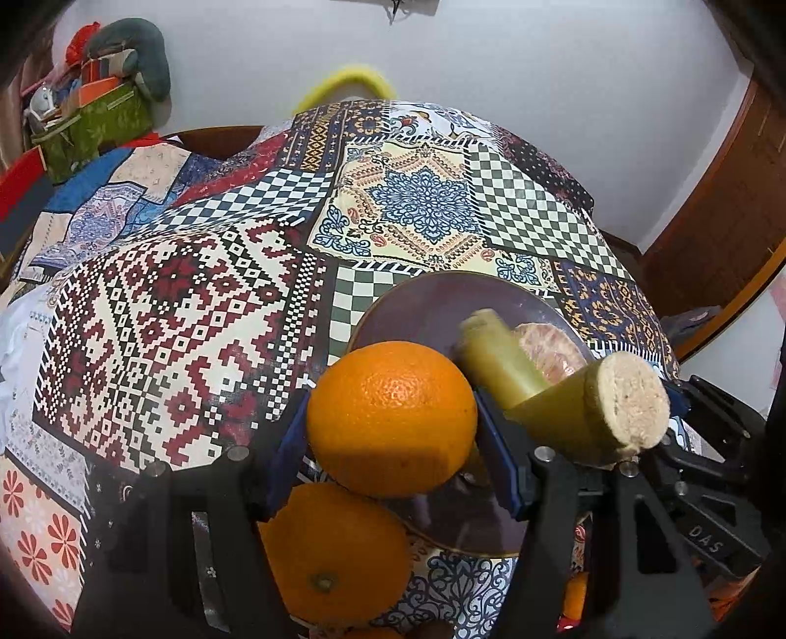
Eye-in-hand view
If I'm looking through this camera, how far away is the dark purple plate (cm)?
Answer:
The dark purple plate is at a depth of 20.2 centimetres.
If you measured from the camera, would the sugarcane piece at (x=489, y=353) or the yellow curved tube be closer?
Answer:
Of the sugarcane piece at (x=489, y=353) and the yellow curved tube, the lower depth value goes to the sugarcane piece.
